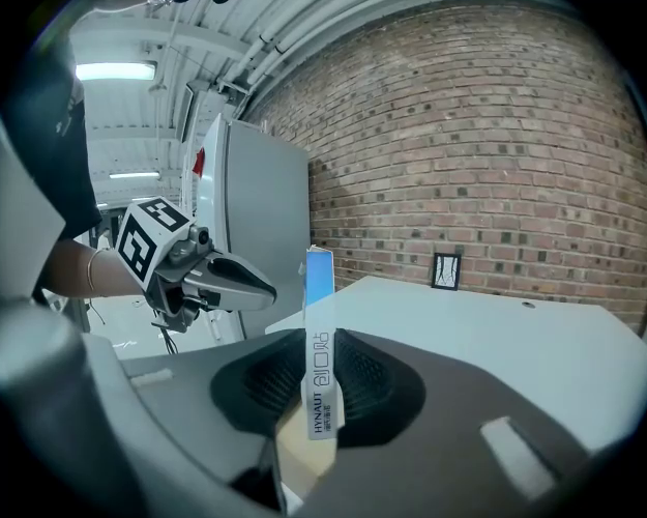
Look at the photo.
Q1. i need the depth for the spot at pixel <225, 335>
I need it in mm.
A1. 805 mm

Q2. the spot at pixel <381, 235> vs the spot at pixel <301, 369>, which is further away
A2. the spot at pixel <381, 235>

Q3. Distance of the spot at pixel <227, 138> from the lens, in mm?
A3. 497 mm

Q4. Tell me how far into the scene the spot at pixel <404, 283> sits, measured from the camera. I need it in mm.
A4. 680 mm

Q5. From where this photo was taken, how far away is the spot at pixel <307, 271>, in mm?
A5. 122 mm

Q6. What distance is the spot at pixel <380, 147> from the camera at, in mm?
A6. 646 mm

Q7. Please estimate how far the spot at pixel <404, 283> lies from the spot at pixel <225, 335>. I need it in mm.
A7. 1042 mm

